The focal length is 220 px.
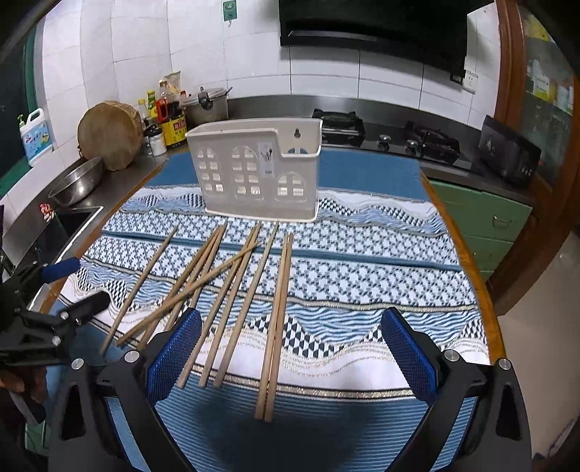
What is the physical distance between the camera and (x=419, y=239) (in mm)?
298

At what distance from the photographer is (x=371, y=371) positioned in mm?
181

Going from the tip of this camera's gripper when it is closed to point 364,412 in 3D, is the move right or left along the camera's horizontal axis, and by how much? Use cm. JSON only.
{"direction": "right", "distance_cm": 6.7}

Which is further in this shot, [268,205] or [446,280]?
[268,205]

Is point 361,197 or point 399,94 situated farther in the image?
point 399,94

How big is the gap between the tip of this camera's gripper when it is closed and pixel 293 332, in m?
0.100

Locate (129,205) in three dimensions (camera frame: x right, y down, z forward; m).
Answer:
(-0.364, -0.095, 0.410)

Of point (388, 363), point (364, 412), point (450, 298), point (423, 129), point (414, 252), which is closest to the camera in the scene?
point (364, 412)

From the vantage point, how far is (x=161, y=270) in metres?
0.282

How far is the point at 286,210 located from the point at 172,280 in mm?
190

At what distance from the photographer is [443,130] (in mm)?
838

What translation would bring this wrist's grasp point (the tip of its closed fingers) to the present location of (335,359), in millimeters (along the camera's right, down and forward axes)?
(44, 72, 65)

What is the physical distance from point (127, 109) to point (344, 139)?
79.8 cm

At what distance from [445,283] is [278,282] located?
0.223 metres

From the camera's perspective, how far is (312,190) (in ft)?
0.985

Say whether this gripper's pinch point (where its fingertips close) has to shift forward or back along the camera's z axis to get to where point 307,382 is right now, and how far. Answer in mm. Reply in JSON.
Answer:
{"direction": "forward", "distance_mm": 50}

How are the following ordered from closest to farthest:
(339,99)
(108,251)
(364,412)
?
(364,412) < (108,251) < (339,99)

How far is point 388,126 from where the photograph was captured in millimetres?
886

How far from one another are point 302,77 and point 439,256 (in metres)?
1.006

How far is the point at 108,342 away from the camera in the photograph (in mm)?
194

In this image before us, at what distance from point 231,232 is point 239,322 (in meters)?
0.150

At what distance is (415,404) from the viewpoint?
0.148 m

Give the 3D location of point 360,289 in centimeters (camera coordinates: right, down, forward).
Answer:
(8.3, 5.0, 25.1)

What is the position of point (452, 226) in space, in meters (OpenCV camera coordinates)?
(0.302, -0.039, 0.332)

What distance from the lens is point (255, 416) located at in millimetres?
155

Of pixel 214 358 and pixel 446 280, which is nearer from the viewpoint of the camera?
pixel 214 358

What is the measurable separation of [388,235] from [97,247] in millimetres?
527
